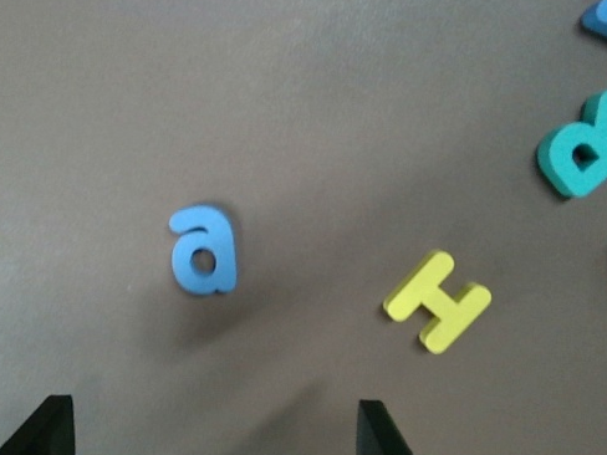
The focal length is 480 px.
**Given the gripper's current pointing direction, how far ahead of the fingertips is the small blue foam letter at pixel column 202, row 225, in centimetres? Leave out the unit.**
2.0

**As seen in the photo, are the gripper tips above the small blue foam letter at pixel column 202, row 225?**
No.

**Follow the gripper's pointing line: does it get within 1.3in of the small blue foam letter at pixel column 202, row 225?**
No.

